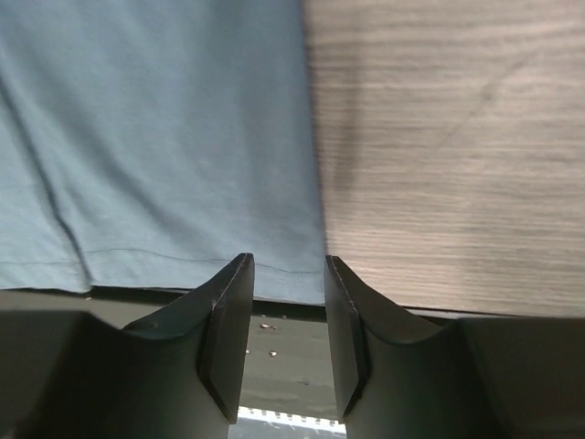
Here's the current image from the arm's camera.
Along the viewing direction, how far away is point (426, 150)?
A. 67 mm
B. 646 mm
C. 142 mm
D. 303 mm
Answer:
C
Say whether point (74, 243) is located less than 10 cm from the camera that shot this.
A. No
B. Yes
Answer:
A
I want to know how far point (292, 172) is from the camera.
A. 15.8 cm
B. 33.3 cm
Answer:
A
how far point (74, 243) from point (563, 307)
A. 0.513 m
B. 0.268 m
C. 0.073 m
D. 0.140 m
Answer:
B
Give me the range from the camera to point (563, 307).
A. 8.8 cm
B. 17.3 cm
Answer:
B
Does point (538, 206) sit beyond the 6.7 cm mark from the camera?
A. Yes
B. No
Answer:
A
